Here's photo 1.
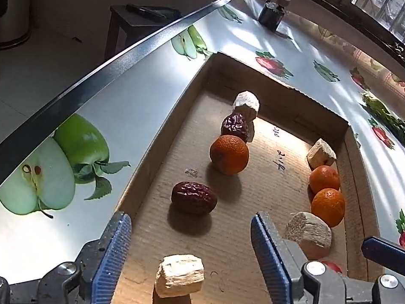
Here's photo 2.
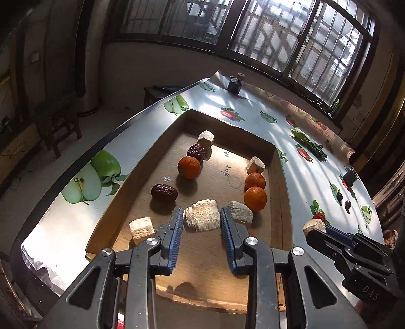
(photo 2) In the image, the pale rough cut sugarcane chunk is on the left.
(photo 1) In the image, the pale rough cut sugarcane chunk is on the right.
